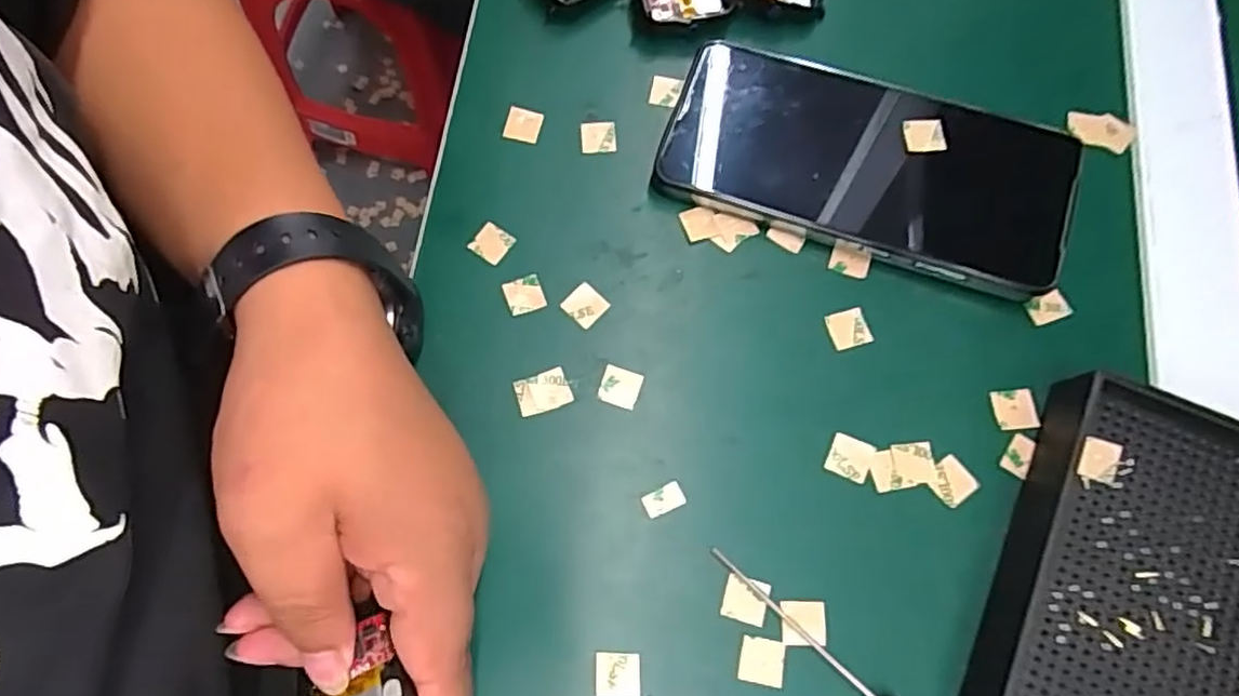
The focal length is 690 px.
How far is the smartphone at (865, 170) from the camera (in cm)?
29.4
